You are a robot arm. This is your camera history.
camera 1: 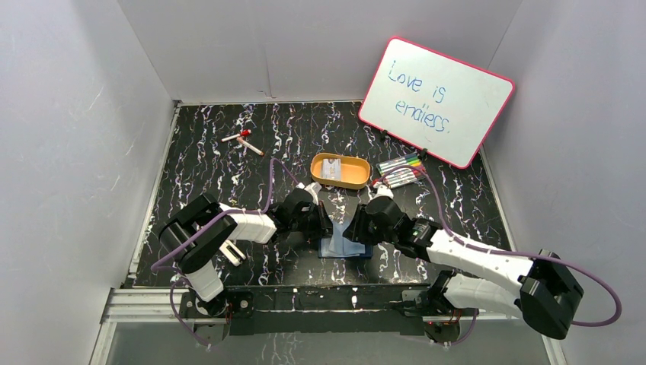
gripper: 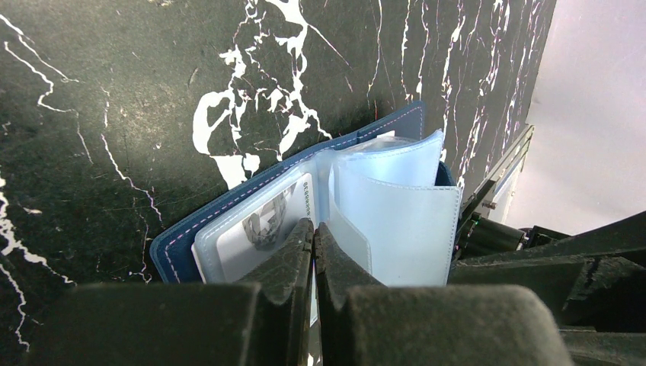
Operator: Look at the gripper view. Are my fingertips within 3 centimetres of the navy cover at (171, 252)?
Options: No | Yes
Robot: No
